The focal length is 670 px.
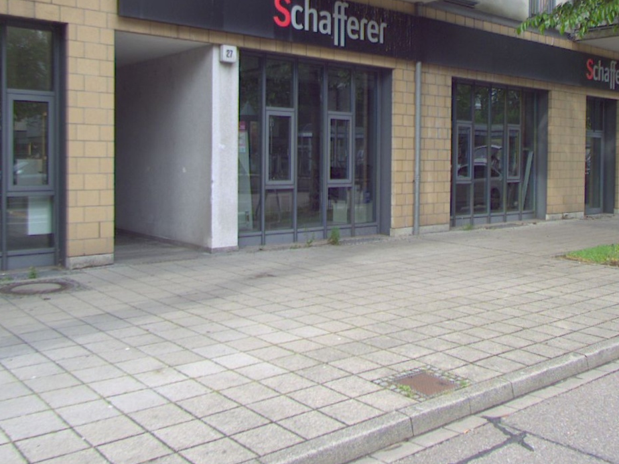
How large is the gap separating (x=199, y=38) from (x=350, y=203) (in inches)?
247

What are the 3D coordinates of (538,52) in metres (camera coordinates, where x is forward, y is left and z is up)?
(14.34, -5.06, 3.81)

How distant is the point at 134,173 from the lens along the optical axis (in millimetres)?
11778

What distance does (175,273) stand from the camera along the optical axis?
815cm

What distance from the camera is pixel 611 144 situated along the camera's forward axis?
17656 mm

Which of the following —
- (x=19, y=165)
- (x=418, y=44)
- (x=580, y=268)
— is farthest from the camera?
(x=418, y=44)

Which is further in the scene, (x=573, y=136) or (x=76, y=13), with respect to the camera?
(x=573, y=136)

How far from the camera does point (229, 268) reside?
338 inches

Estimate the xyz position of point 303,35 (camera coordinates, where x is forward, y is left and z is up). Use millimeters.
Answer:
(10215, 86, 2969)

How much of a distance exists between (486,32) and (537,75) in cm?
207

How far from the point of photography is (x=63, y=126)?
847 cm

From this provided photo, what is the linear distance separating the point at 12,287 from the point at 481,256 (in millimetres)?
6229

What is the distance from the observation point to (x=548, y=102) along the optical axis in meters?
15.4

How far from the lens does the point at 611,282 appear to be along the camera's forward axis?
7982mm

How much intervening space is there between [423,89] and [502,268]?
4.66 metres

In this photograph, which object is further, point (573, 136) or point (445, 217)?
point (573, 136)

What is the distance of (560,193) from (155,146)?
9662 mm

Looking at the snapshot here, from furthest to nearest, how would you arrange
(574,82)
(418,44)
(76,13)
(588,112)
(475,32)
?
(588,112) → (574,82) → (475,32) → (418,44) → (76,13)

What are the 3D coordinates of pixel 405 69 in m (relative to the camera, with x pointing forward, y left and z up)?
(11.96, -1.77, 2.87)

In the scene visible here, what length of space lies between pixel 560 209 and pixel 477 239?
16.4ft

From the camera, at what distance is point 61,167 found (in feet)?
28.3

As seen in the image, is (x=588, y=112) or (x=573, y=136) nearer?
(x=573, y=136)

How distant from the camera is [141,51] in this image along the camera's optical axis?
10.4 meters
